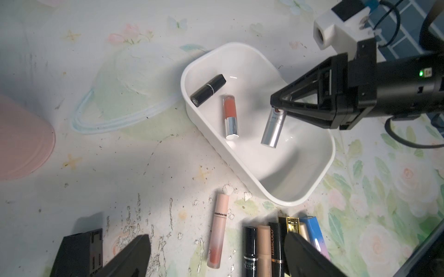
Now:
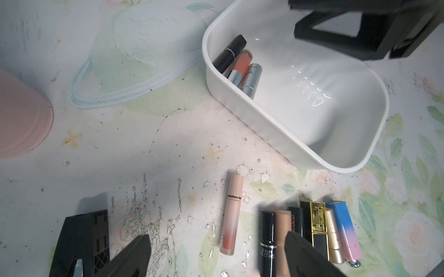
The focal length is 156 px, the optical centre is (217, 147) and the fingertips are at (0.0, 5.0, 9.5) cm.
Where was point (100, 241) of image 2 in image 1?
[96, 259]
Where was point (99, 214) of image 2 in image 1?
[96, 233]
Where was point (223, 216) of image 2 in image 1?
[210, 232]
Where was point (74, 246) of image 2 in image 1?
[71, 264]
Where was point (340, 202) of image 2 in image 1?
[312, 217]
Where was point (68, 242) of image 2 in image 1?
[65, 260]
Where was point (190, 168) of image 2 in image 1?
[181, 188]
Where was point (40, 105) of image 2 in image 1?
[44, 131]
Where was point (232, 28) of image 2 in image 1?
[214, 68]
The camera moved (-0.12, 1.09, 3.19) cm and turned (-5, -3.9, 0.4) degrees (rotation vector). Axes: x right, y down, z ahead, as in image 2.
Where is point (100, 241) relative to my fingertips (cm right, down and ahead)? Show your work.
Match in image 1: (96, 259)
Lens distortion: small, but non-square pixels can throw off triangulation
Depth: about 17.1 cm
Right of the camera: about -12.8 cm
Down from the camera: about 9.6 cm
Offset = (right, down, depth) - fingertips = (-12.8, 9.6, 17.1) - (0.0, 5.0, 9.5) = (-12.8, 4.6, 7.6) cm
Between the fingers? no
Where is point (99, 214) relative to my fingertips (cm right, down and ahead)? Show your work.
Match in image 1: (96, 233)
Lens distortion: small
Without the rotation = (96, 233) rotated by (5, 3.9, -0.4) degrees = (117, 213)
Parallax in x = 117 - 99 = 18 px
Pixels from centre = 117 - 217 = -100 px
Depth = (focal length * move right - pixels from centre * move ahead) / parallax = (156 * (-0.12) - (-100) * 3.19) / 18 = (-18.72 - (-319)) / 18 = 300.28 / 18 = 16.7 cm
Right of the camera: about -12.6 cm
Down from the camera: about 6.7 cm
Offset = (right, down, depth) - fingertips = (-12.6, 6.7, 16.7) - (0.0, 5.0, 9.5) = (-12.6, 1.7, 7.2) cm
Between the fingers? no
